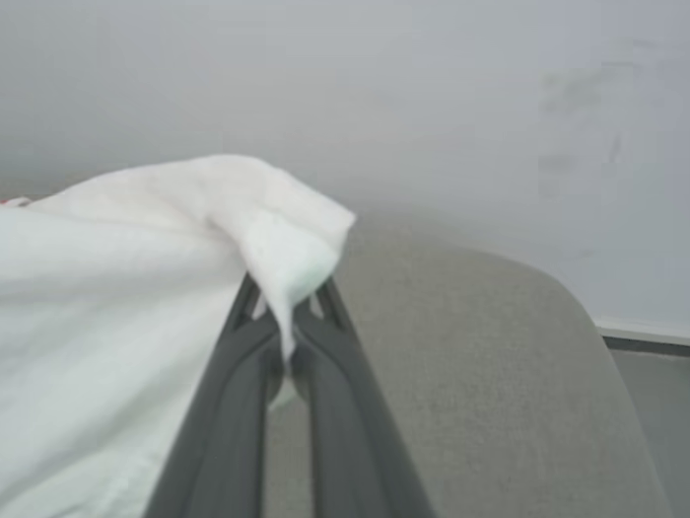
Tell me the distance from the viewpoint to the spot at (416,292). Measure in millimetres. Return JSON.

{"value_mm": 433}

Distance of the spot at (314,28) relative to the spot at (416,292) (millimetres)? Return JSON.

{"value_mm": 254}

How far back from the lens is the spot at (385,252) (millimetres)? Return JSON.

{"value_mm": 459}

